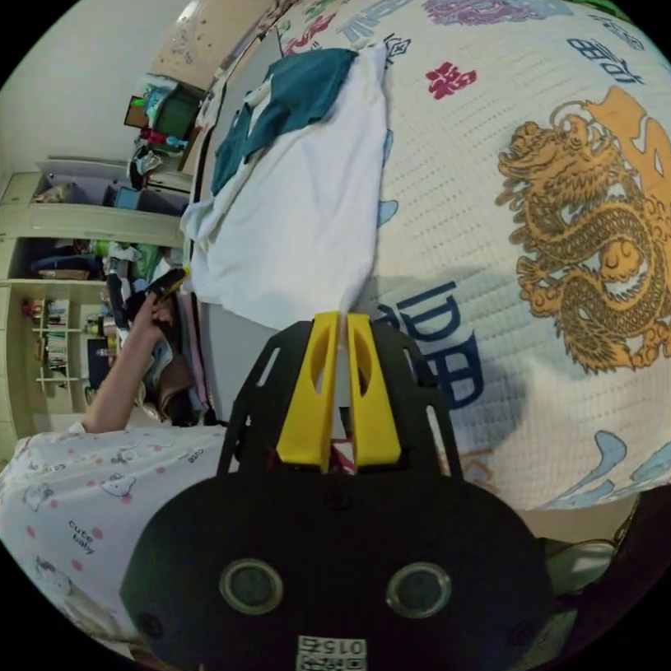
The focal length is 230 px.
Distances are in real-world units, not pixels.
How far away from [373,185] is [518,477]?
0.334 meters

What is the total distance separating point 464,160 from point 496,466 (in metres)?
0.292

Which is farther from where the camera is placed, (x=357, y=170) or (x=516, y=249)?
(x=357, y=170)

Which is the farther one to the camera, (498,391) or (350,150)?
(350,150)

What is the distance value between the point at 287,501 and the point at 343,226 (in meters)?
0.262

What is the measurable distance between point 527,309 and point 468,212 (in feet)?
0.324

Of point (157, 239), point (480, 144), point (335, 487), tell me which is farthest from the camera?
point (157, 239)

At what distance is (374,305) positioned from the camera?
24.4cm

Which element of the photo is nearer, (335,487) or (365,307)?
(335,487)

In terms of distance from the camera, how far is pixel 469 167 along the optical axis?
0.526ft

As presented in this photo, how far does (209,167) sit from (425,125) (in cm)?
101.3

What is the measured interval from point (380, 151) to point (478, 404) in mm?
288

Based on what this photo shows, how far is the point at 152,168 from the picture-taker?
67.92 inches

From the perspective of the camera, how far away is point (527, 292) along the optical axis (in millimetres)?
148

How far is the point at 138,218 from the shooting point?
7.330 feet

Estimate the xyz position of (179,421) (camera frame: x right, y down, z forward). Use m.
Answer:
(-0.524, 0.294, 0.652)

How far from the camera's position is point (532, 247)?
0.138 meters

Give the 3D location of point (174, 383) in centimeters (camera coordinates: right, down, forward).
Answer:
(-51.7, 15.9, 63.7)

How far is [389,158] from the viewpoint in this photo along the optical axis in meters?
0.216

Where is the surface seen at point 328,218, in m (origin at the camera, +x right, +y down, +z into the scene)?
(-0.008, -0.143, 0.263)

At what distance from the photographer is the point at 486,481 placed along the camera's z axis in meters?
0.174

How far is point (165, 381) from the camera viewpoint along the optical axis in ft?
2.052

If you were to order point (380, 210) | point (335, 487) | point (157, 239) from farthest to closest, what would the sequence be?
point (157, 239)
point (380, 210)
point (335, 487)
